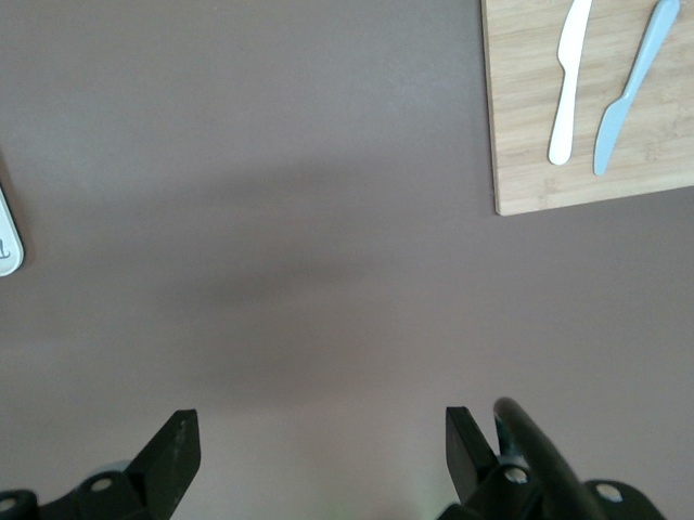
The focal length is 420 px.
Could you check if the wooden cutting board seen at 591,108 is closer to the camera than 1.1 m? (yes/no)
yes
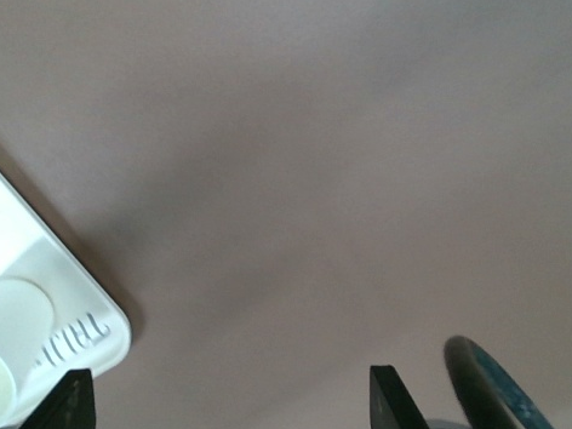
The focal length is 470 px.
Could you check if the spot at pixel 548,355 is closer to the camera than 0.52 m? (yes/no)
yes
